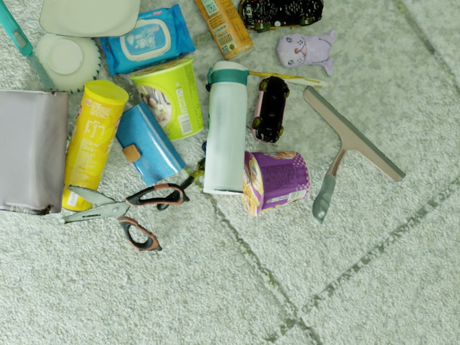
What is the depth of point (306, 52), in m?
1.108
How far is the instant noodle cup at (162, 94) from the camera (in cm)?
106.8
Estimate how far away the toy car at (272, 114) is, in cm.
110.6
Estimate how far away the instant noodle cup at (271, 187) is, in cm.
108.3
